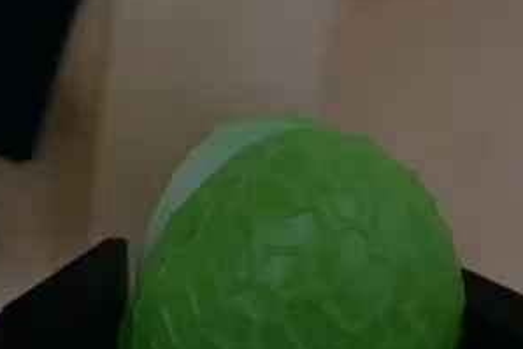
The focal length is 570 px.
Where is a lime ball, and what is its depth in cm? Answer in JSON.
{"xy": [286, 297], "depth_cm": 7.1}
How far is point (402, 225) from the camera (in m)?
0.076
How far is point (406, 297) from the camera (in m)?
0.073
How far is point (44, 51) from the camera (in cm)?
11.2
